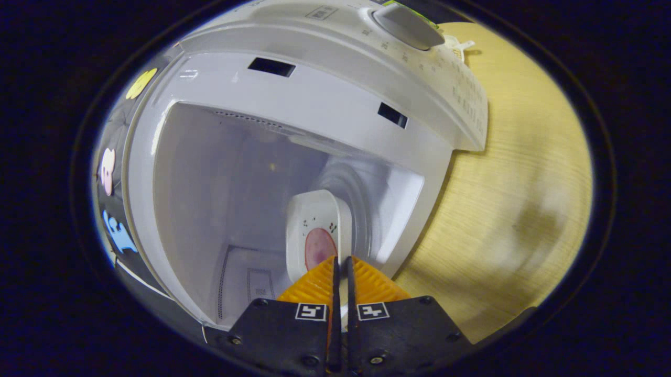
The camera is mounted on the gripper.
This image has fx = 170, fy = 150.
[request] Tell me the distance from the viewpoint to the white dish at 317,230. Give it in millimetres. Format: JSON
[reply] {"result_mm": 190}
[request] Give the depth of the spot at pixel 307,83 relative to the camera. Give it in millimetres. Format: JSON
[reply] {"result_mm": 68}
[request] Compute the depth of the spot at pixel 445,278 in camera coordinates. Give it in millimetres. Format: JSON
[reply] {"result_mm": 119}
[request] Judge whether the spot at pixel 363,295 lies more than 200mm away from the camera. Format: JSON
[reply] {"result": false}
[request] Checking: how far is the spot at pixel 372,95 from my camera right now, in millimetres? Format: JSON
[reply] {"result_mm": 82}
